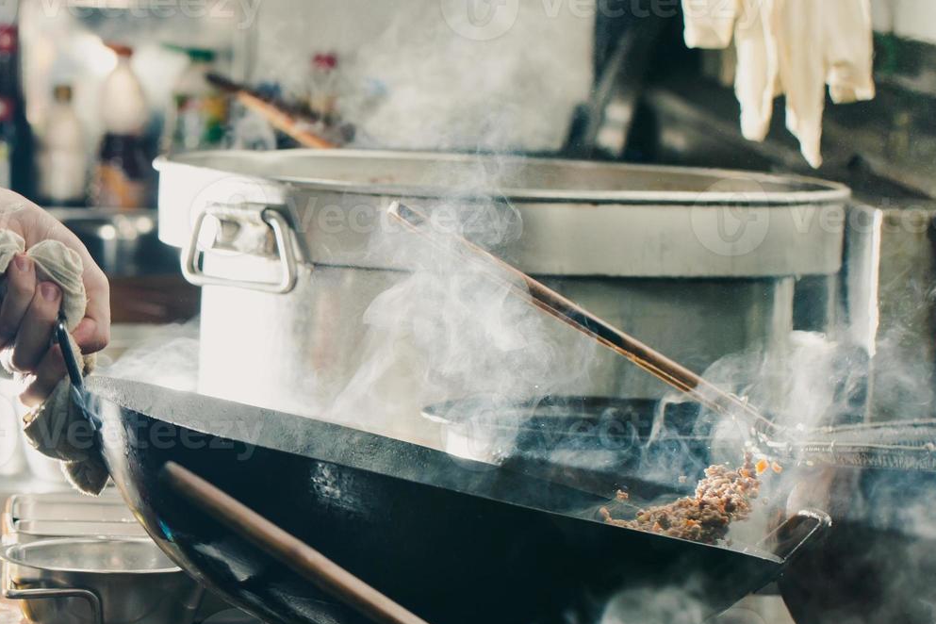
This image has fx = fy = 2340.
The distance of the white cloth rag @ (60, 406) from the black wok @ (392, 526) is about 0.21 meters.
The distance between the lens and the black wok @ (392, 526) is 1.22 meters.
